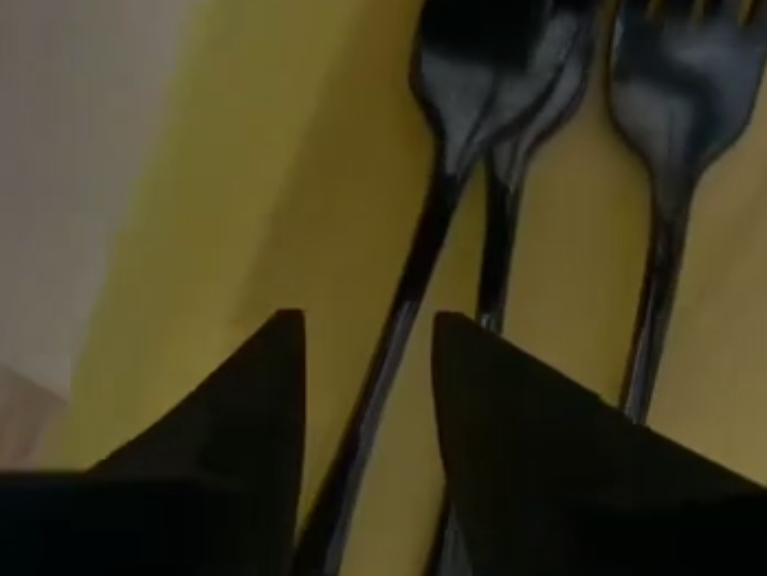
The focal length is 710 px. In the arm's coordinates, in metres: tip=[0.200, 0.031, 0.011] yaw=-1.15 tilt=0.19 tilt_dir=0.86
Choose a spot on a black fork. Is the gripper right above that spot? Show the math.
Black fork: pixel (370, 401)
Spot straight below the gripper: (386, 306)
Gap right in the image ≈ -0.003 m
Gap up in the image ≈ -0.019 m
Image right, in the arm's axes = (cos(yaw), sin(yaw)) = (cos(-1.15), sin(-1.15)) = (0.408, -0.913)
Image up, in the arm's axes = (-sin(yaw), cos(yaw)) = (0.913, 0.408)
Move = gap right × image right + gap up × image up = -0.003 × (0.408, -0.913) + (-0.019) × (0.913, 0.408) = (-0.019, -0.005) m
Target = tip + move = (0.200, 0.031) + (-0.019, -0.005) = (0.181, 0.026) m
Length of the move = √((-0.019)² + (-0.005)²) = 0.01965 m
Lined up (within 0.02 m)? 0.01965 < 0.02, so yes
